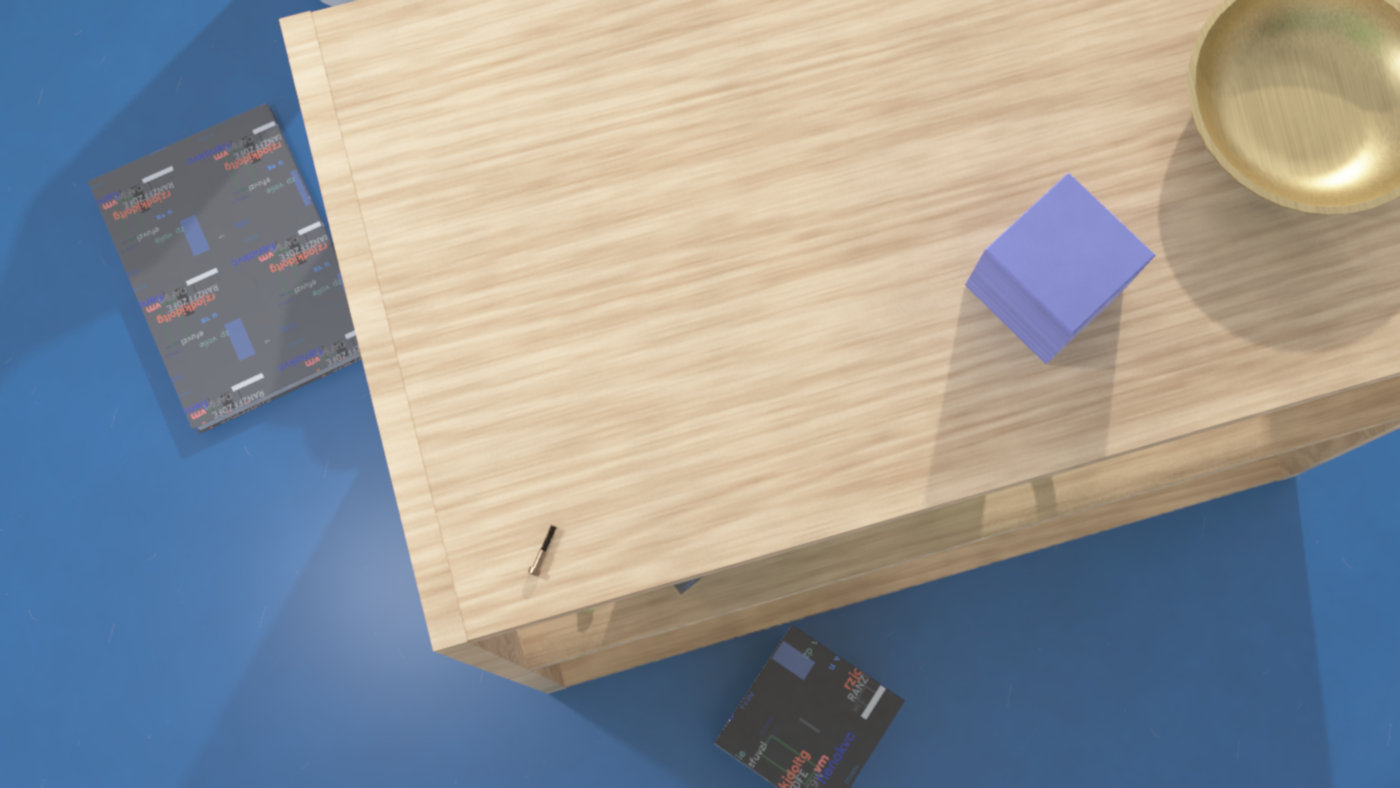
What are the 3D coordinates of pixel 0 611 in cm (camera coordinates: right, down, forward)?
(-46.5, 14.5, 100.6)

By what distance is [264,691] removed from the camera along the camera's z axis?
99.4 cm

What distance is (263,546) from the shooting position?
1.016 meters

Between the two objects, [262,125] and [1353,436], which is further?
[262,125]

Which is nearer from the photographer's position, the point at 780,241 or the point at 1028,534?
the point at 780,241

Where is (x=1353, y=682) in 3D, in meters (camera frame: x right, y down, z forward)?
(0.429, 0.190, 0.995)

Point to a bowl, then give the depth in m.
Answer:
(1302,100), 0.618 m

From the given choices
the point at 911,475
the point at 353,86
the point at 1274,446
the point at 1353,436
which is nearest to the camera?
the point at 911,475

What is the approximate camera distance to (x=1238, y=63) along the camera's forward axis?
2.034 feet

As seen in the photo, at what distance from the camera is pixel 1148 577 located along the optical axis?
3.316ft

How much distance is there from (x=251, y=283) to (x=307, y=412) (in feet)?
0.319

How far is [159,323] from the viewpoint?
1034 mm

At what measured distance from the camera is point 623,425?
1.939 ft

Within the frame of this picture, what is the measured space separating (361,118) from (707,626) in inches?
18.78

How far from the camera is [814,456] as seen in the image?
588 millimetres

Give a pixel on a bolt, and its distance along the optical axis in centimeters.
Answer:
(542, 552), 57.6 centimeters

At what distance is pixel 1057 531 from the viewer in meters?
1.005

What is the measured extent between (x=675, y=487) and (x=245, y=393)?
1.741ft

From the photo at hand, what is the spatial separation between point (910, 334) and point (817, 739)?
376mm
